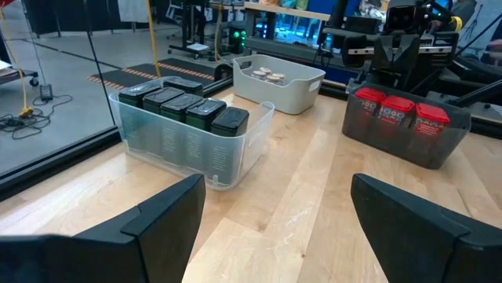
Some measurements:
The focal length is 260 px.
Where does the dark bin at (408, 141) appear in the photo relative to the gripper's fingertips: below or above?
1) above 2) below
1
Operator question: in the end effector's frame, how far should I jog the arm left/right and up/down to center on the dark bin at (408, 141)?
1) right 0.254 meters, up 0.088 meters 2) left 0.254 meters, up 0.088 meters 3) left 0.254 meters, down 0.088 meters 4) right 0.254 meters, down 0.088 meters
4
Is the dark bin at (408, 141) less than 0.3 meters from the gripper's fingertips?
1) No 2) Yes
1
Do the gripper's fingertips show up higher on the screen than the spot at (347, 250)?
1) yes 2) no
1
